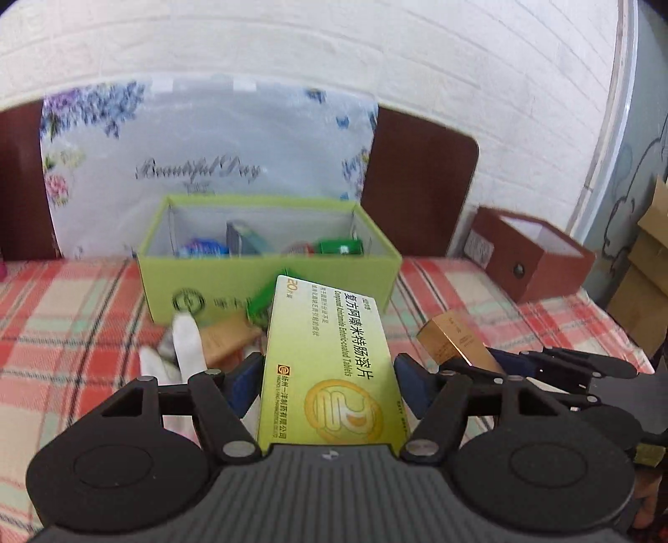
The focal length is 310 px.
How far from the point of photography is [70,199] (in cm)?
31.2

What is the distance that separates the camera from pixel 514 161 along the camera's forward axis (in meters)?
0.520

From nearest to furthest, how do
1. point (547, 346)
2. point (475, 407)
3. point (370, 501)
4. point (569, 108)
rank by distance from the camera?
1. point (370, 501)
2. point (475, 407)
3. point (547, 346)
4. point (569, 108)

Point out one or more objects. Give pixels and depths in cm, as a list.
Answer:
- brown open box (539, 263): 42.2 cm
- open lime-green cardboard box (266, 275): 29.9 cm
- flat yellow-green cardboard medicine box (329, 368): 12.8 cm
- white fabric glove (183, 347): 23.9 cm
- small tan box (225, 340): 27.2 cm

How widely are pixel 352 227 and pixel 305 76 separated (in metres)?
0.233

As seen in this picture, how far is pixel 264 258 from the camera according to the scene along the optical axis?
0.287 metres

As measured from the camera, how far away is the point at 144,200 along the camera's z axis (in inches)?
14.16

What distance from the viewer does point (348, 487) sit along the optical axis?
0.154 ft

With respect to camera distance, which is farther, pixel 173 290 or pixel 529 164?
pixel 529 164

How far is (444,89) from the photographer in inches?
15.87

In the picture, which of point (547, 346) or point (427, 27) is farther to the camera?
point (547, 346)

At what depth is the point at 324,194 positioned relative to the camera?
1.435ft

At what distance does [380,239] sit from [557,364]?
0.250m

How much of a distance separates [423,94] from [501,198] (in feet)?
0.973

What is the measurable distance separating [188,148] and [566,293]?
2.458ft

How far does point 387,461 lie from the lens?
0.178 ft

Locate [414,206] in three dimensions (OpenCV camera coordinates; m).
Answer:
(0.142, -0.127, 0.493)

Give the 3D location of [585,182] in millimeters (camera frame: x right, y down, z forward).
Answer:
(722, -283, 614)
